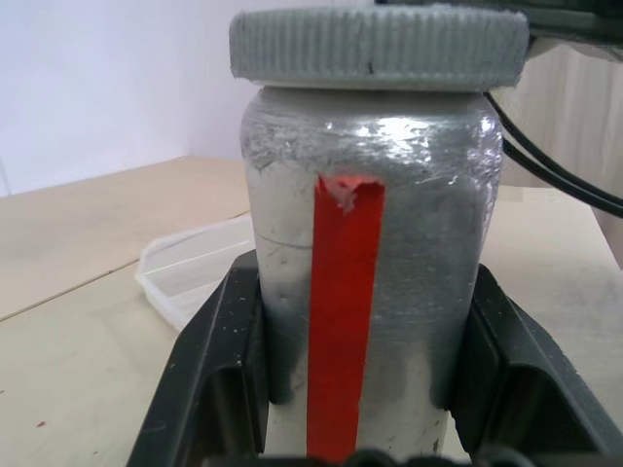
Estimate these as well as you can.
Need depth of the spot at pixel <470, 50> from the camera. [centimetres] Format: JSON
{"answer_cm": 5.5}
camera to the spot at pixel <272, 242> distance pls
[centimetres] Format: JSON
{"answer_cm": 6.4}
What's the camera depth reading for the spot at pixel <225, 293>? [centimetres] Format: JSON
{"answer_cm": 7.2}
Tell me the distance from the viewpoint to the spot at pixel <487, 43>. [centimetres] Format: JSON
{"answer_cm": 5.5}
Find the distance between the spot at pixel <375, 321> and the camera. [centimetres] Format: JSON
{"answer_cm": 6.1}
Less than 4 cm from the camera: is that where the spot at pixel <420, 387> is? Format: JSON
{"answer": false}
